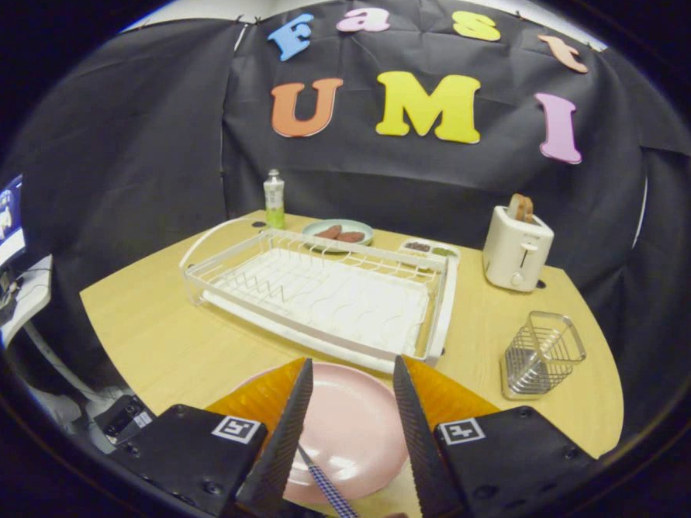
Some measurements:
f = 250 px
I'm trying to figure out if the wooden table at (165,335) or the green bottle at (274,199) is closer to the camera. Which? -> Looking at the wooden table at (165,335) and the green bottle at (274,199), what sits nearer the lens is the wooden table.
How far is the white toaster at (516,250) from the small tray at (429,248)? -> The segment joining the white toaster at (516,250) and the small tray at (429,248) has a length of 27.1 centimeters.
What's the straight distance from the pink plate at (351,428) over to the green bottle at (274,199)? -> Going straight from the pink plate at (351,428) to the green bottle at (274,199) covers 64.1 centimeters.
